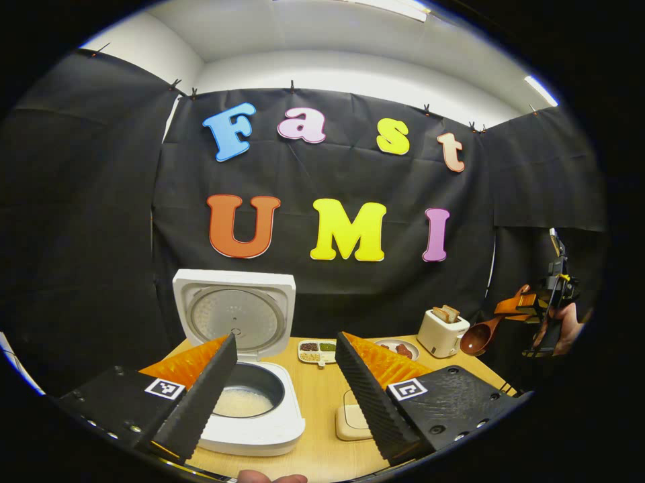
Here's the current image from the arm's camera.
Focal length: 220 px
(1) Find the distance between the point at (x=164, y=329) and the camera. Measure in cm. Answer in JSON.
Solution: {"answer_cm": 79.2}
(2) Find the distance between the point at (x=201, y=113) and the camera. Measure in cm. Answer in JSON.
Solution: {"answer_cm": 79.0}
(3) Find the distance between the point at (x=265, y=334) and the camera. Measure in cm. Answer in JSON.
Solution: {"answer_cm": 40.1}
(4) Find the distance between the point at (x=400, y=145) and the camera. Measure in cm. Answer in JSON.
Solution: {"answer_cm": 93.3}
